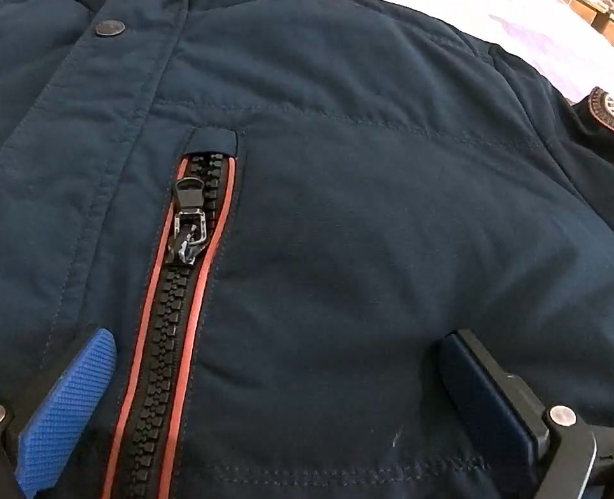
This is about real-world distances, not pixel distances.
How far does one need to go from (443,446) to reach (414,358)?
0.098 feet

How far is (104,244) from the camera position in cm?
12.0

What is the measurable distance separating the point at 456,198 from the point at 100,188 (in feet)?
0.450

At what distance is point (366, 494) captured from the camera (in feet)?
0.303

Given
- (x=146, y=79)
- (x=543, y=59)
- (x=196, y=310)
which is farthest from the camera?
(x=543, y=59)

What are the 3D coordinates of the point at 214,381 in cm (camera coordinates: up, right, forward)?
(-3.8, -2.6, 10.5)

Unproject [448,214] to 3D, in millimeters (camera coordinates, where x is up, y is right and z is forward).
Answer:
(13, 55, 145)

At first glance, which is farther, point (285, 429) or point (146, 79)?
point (146, 79)

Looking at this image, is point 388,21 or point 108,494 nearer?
point 108,494

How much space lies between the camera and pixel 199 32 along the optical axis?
0.180m

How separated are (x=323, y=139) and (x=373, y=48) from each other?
0.075m

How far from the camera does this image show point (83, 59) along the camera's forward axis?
15.3cm

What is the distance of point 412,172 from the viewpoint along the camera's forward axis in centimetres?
15.4

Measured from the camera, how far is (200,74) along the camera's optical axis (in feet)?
0.550

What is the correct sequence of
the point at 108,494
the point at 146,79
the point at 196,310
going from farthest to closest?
the point at 146,79, the point at 196,310, the point at 108,494

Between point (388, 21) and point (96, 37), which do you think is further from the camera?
point (388, 21)

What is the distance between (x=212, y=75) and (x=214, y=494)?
0.169 meters

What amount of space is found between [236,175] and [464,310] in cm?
9.5

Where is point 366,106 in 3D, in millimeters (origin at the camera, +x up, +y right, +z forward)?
(66, 28, 173)

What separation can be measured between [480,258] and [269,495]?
0.106 metres

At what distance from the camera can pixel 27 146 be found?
0.126 metres

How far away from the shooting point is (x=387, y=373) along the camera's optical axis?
0.372 ft

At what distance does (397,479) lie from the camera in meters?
0.096
